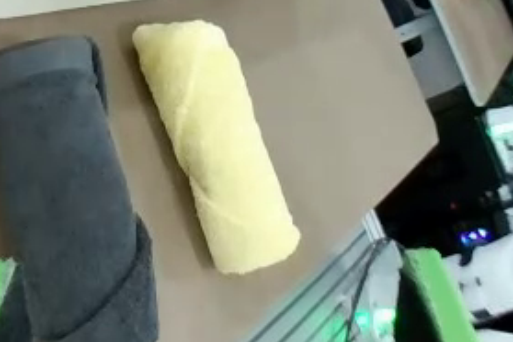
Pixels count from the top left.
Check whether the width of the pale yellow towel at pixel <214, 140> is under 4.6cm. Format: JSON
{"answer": false}
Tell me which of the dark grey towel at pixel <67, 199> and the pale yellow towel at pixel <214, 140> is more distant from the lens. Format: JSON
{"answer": "pale yellow towel"}
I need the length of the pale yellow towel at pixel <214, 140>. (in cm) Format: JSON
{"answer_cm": 21.5}
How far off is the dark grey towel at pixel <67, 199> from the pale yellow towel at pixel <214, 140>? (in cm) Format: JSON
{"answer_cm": 17.7}
